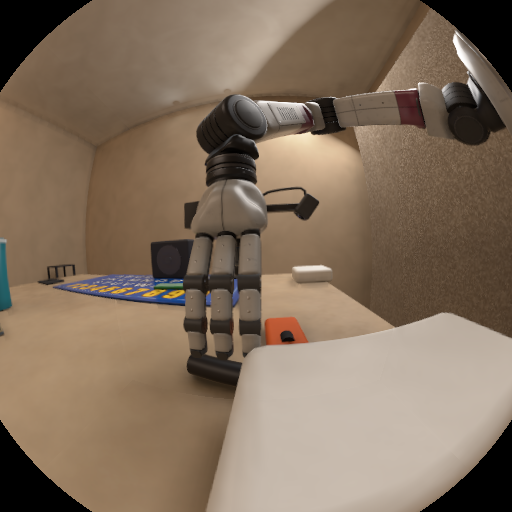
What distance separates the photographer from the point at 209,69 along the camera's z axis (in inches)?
40.27

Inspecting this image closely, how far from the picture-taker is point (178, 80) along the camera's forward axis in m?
1.08

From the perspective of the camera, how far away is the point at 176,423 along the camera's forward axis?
9.5cm

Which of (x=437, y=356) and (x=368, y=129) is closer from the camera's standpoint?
(x=437, y=356)

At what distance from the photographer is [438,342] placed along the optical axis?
0.202 feet

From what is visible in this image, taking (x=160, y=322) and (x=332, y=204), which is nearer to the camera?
(x=160, y=322)

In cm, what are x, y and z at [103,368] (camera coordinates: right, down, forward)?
(-19.1, 14.1, 14.1)

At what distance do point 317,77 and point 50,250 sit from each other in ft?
11.41

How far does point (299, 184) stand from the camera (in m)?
1.53

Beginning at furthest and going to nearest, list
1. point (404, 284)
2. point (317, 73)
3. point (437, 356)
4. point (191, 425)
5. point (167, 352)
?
point (317, 73), point (404, 284), point (167, 352), point (191, 425), point (437, 356)

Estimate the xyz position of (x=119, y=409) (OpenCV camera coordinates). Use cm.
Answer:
(-12.5, 14.1, 9.1)

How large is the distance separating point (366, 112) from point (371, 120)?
20 mm

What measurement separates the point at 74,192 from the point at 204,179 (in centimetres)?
193.8

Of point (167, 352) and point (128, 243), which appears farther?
point (128, 243)

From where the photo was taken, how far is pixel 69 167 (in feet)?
4.22

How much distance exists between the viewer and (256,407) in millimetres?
53

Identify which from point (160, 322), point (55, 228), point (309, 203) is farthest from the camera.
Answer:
point (55, 228)

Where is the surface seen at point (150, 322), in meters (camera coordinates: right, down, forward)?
(-0.211, 0.133, 0.308)

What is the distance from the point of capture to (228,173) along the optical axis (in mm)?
171

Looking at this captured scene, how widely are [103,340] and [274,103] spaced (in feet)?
1.54

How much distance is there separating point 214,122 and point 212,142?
2.8cm

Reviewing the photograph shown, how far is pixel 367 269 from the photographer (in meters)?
1.52

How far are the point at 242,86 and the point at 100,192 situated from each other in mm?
2159
